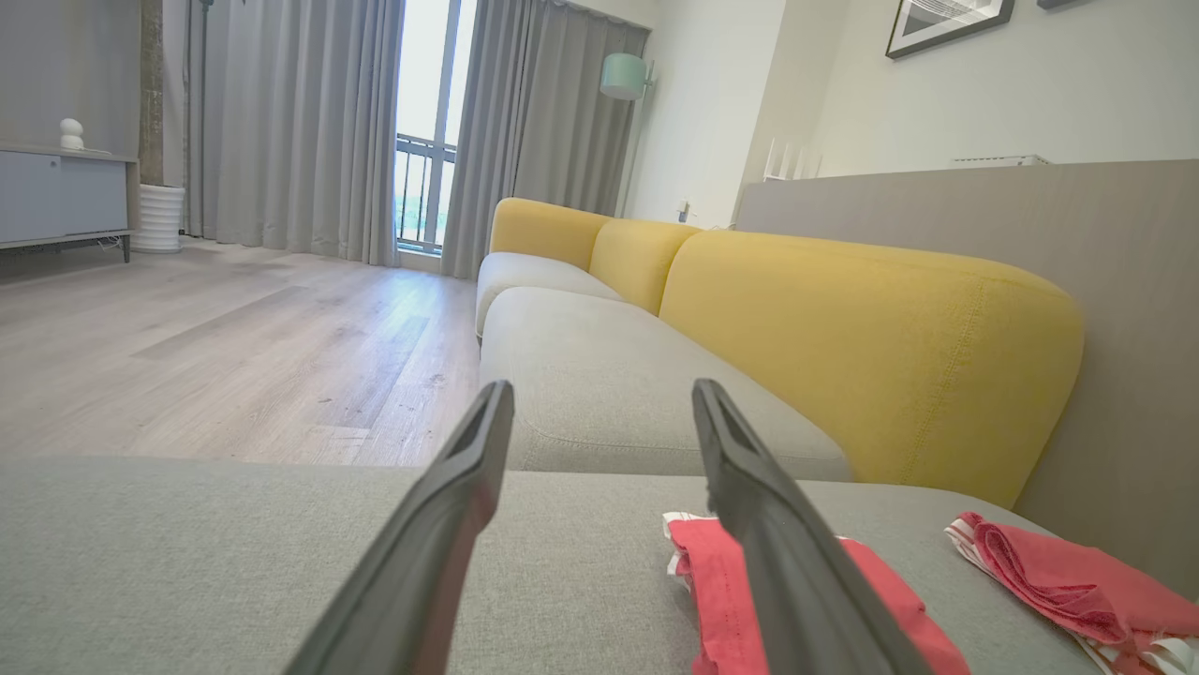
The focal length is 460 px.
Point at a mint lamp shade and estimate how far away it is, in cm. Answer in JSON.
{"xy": [626, 75], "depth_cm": 290.2}
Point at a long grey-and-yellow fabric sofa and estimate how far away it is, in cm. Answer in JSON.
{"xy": [600, 374], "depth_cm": 76.6}
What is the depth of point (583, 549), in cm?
31.9
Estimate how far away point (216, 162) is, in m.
2.92
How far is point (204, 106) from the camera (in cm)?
280.0
